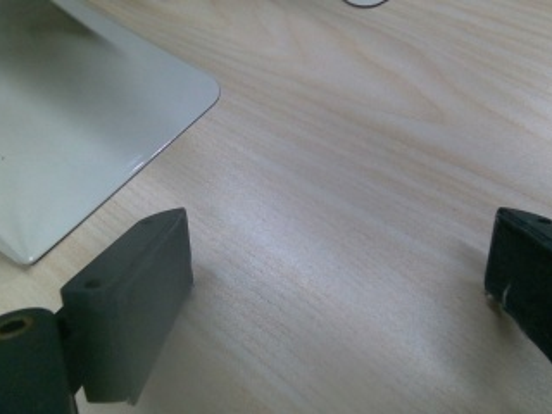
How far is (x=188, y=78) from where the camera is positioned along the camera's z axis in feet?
0.470

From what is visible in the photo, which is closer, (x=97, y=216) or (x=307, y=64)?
(x=97, y=216)

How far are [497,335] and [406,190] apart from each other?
47 millimetres

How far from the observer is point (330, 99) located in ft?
0.440

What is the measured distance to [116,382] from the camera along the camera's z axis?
0.065 meters

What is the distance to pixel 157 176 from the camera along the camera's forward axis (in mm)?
123

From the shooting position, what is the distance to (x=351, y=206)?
0.113 metres

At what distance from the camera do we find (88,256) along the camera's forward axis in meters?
0.112

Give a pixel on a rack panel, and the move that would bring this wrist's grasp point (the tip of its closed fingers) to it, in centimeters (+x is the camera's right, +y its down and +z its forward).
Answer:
[45, 121], offset (-9.8, -3.6, 2.6)

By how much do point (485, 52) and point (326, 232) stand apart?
0.331 feet

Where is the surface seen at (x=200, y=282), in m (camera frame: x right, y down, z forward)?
(-0.020, 0.021, 0.105)

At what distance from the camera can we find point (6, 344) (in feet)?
0.186

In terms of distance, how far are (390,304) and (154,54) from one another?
12.8 centimetres

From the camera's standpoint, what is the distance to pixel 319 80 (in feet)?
0.457

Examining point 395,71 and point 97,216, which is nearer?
point 97,216

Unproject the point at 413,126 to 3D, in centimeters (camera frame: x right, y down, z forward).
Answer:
(4.7, -2.8, 12.6)

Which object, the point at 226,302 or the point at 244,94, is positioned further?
the point at 244,94

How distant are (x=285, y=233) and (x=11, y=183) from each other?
0.294ft
